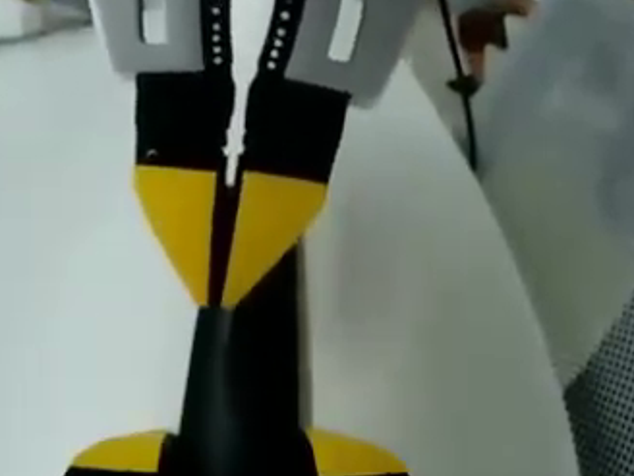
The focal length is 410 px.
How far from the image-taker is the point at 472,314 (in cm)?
17.2

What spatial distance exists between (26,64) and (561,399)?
56.6 cm

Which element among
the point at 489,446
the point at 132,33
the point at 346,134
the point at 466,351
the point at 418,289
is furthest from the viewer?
the point at 346,134

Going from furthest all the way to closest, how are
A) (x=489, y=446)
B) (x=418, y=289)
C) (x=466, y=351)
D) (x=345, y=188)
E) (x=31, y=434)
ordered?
(x=345, y=188) → (x=418, y=289) → (x=466, y=351) → (x=489, y=446) → (x=31, y=434)

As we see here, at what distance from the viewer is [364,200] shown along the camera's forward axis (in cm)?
22.2

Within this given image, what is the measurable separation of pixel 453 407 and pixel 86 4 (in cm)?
63.6

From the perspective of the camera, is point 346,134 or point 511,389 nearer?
point 511,389

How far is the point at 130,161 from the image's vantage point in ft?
0.749

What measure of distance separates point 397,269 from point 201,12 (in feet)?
0.464

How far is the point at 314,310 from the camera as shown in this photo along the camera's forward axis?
0.166m

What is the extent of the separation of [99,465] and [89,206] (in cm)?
16.0

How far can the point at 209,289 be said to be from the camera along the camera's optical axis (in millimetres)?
112

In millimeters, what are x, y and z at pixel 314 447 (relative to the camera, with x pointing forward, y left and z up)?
(90, -1, -50)

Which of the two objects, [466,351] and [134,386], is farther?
[466,351]

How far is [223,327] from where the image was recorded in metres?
0.133

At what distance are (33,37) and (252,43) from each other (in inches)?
14.44

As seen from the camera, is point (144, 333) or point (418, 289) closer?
point (144, 333)

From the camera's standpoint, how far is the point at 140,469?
7.5 centimetres

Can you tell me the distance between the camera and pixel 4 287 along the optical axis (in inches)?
5.86

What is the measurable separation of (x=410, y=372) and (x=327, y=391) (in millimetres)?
33

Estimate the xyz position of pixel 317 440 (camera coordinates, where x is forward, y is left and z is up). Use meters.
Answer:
(0.095, -0.002, -0.051)

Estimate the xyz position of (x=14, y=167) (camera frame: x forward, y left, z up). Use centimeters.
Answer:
(21.5, 19.9, 4.8)

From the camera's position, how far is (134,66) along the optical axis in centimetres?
7.7
